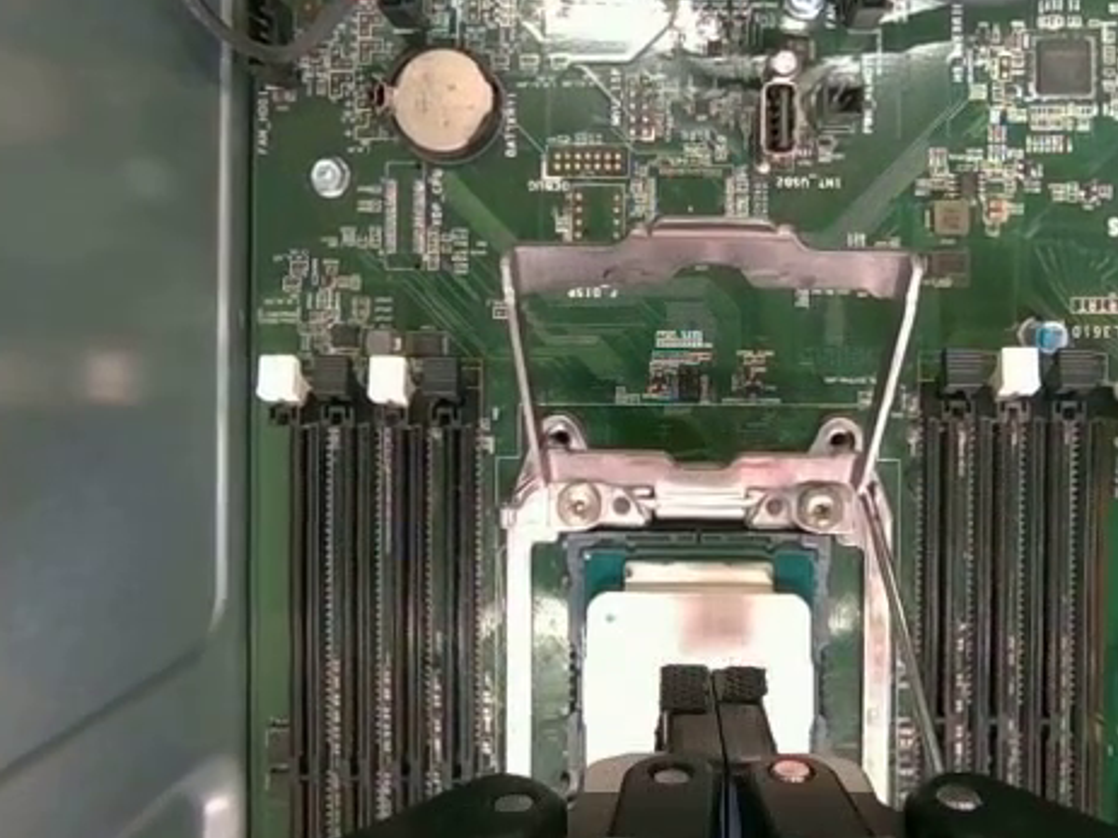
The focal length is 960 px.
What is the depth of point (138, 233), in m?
0.158
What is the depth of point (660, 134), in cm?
19.1
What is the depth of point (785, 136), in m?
0.179
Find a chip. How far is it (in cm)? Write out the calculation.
Location: (1063, 56)
Edges: (1064, 37), (1064, 97)
Apparent span = 97 - 37 = 60 px
Actual span ~ 1.2 cm
Distance = focal length * actual span / apparent span = 960 * 1.2 / 60 = 19.2 cm
